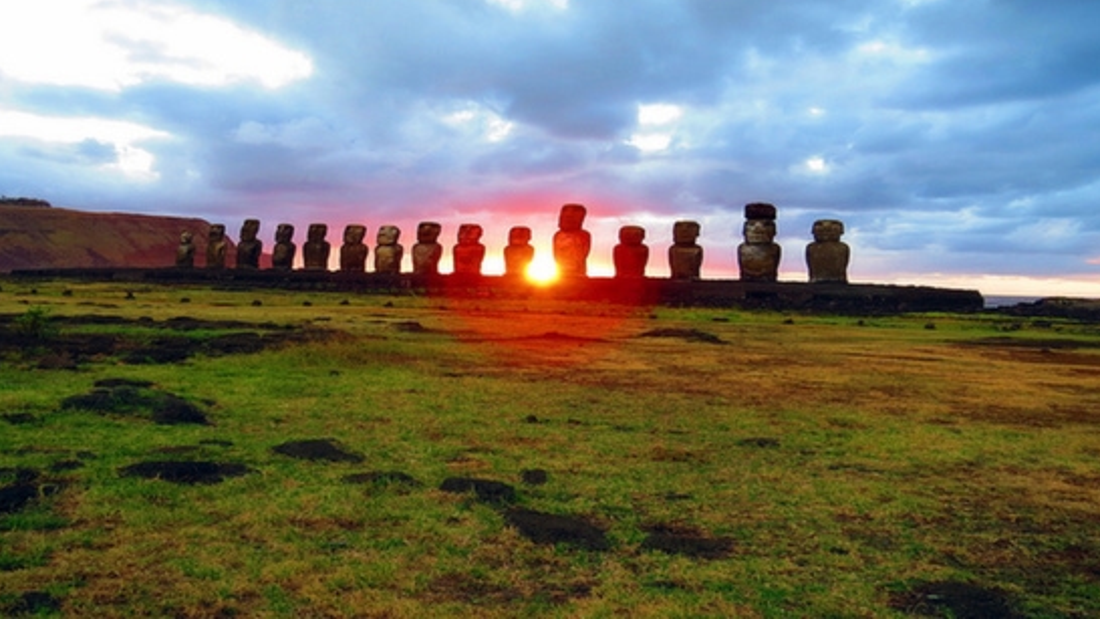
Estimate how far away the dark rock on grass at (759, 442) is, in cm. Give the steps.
Edges: (738, 442), (780, 442)
Real span ≈ 37.7 cm
Apparent span = 780 − 738 = 42 px
Focal length ≈ 790 px
Distance from the camera = focal length × real span ÷ apparent span = 790 × 37.7 ÷ 42 = 709.1 cm
